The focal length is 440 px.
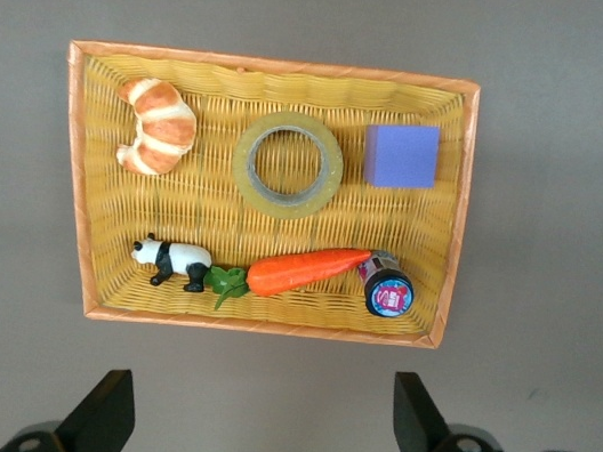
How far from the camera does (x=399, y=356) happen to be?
564 millimetres

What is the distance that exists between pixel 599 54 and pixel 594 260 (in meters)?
0.239

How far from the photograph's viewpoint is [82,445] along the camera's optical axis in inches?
4.48

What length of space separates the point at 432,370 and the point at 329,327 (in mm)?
176

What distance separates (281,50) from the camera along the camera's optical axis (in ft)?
1.562

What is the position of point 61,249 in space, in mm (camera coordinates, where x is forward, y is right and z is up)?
(516, -286, -28)

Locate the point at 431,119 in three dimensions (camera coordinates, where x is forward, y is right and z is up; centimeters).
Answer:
(47.8, 13.9, 11.4)

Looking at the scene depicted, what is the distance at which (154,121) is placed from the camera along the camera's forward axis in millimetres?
437

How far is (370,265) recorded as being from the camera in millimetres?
490

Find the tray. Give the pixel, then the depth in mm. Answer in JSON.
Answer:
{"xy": [265, 232], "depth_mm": 518}

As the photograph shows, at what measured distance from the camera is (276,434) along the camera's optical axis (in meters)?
0.584

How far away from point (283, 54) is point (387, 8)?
0.119 metres

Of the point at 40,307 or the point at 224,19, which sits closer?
the point at 224,19

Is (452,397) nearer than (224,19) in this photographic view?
No

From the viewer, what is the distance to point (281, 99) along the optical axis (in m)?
0.477

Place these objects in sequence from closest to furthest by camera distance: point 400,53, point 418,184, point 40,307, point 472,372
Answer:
1. point 418,184
2. point 400,53
3. point 40,307
4. point 472,372

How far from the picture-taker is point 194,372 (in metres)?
0.559

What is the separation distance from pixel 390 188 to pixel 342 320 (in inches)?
6.25
